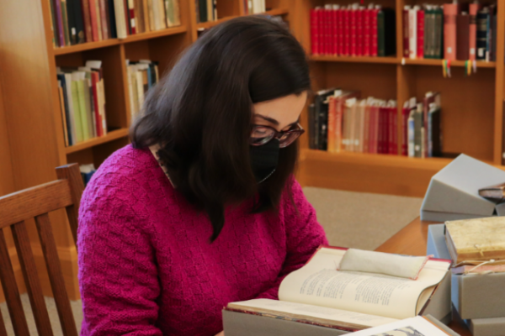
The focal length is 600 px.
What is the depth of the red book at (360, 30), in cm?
348.6
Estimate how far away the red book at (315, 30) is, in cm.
364.6
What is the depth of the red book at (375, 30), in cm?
344.7
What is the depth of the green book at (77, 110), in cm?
241.4
